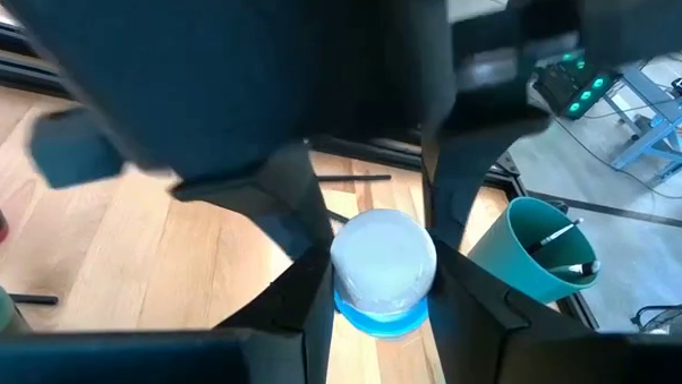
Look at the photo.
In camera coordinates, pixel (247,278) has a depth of three hundred fifteen millimetres.
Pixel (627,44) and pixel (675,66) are three thousand seven hundred forty-nine millimetres apart.
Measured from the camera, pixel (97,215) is three hundred six millimetres away.
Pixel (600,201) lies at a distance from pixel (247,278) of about two thousand six hundred ninety-two millimetres.
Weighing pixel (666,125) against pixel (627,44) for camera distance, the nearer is pixel (627,44).
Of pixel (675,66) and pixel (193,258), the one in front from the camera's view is pixel (193,258).
